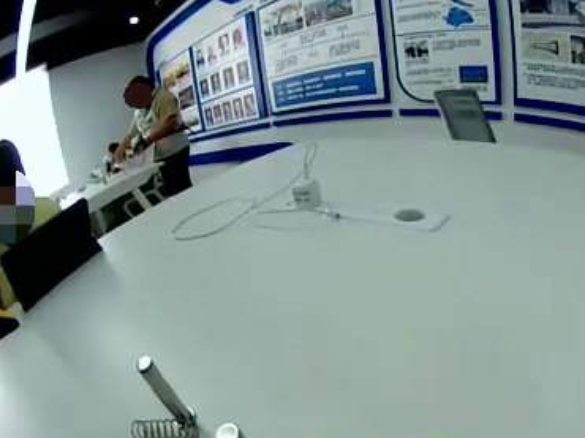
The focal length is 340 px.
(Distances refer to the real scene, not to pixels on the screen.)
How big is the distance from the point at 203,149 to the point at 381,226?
396.4 centimetres

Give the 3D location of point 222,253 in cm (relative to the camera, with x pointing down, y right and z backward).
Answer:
(4.3, -9.6, -44.1)

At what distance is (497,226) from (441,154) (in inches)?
17.37

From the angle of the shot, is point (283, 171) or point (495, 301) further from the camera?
point (283, 171)

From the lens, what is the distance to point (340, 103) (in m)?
2.464

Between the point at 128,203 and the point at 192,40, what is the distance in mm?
2275

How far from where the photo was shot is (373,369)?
0.654 feet

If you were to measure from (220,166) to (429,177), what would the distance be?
3.571 metres

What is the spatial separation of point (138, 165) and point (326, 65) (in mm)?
1618

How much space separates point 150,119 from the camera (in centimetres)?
235.5

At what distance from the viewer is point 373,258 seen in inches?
13.23

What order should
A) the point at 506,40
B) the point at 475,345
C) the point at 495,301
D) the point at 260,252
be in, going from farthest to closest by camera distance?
the point at 506,40 → the point at 260,252 → the point at 495,301 → the point at 475,345

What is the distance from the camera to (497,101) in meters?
1.650

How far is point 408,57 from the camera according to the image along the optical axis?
1942 millimetres

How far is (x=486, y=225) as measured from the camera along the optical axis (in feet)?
1.168

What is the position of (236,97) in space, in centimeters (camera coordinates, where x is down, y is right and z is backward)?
(-125.4, -62.9, -325.4)

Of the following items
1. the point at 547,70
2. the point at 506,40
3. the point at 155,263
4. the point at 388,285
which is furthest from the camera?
the point at 506,40

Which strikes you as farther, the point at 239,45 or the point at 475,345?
the point at 239,45

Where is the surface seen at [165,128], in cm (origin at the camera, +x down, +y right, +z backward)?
(-69.8, -97.9, -232.4)

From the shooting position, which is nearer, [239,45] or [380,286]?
[380,286]

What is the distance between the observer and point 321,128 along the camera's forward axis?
2.695 metres

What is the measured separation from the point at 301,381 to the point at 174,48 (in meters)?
4.464

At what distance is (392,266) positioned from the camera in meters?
0.315
